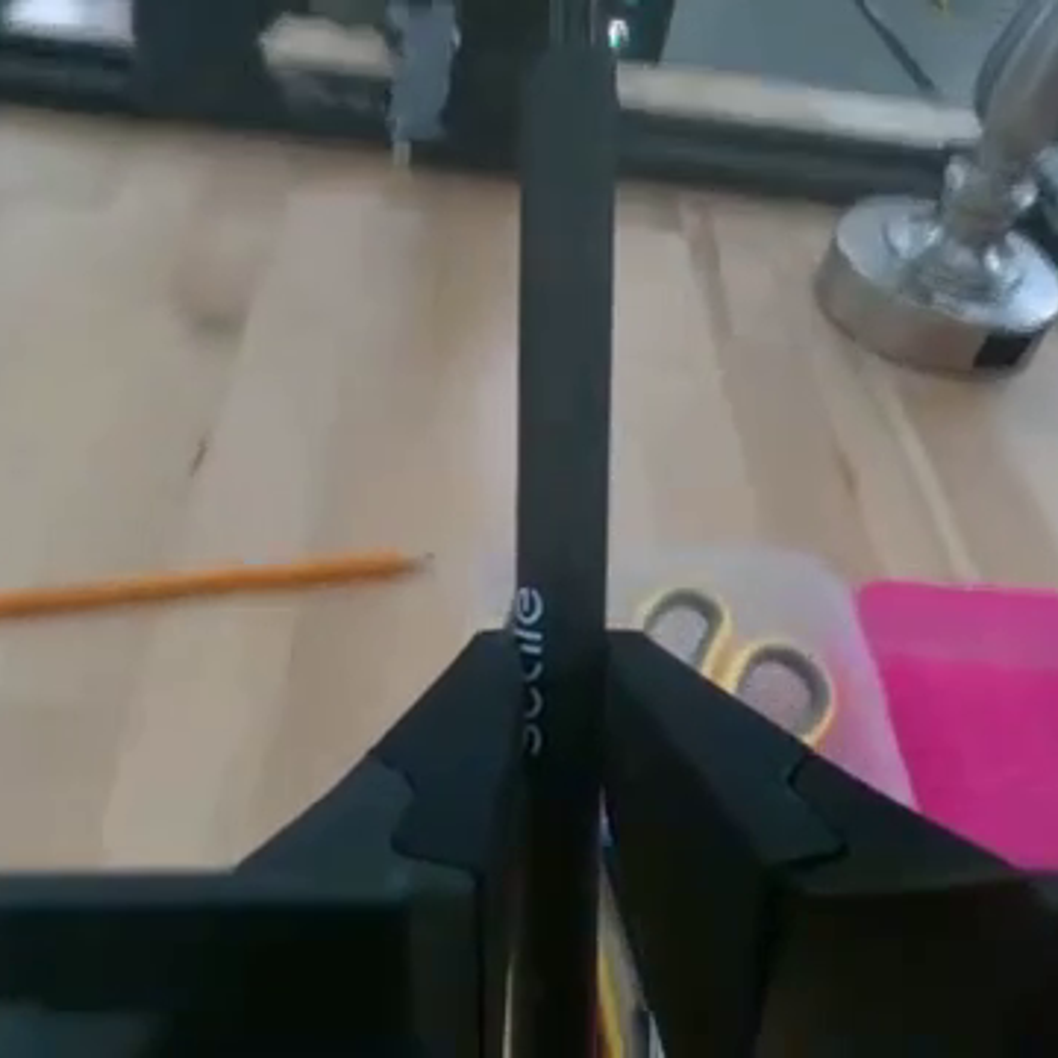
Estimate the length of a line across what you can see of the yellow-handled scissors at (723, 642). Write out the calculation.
Physical size ≈ 7.1 cm
Opposite edges: (654, 598), (832, 713)
Size in pixels = √((832 − 654)² + (713 − 598)²) = 212 px
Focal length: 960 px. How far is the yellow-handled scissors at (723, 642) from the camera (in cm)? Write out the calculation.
Depth = focal length × physical size / size in pixels = 960 × 7.1 / 212 = 32.2 cm
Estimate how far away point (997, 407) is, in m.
0.496
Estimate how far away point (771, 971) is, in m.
0.064
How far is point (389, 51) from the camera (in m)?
0.675
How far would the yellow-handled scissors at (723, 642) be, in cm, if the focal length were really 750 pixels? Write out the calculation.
Depth = focal length × physical size / size in pixels = 750 × 7.1 / 212 = 25.1 cm
